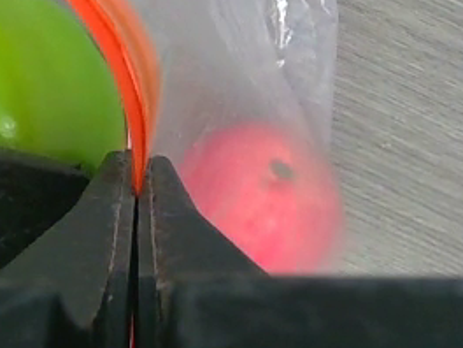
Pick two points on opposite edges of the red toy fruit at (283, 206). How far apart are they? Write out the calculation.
Actual size: about 9.3 cm
Opposite edges: (205, 136), (334, 251)
Apparent size = sqrt((334 - 205)^2 + (251 - 136)^2) = 173 px
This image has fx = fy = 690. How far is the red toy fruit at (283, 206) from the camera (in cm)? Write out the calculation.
Distance = focal length * actual size / apparent size = 690 * 9.3 / 173 = 37.1 cm
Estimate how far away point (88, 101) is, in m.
0.150
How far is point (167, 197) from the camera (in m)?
0.115
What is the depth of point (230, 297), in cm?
3.4
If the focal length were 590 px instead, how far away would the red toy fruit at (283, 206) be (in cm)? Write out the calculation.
Distance = focal length * actual size / apparent size = 590 * 9.3 / 173 = 31.7 cm
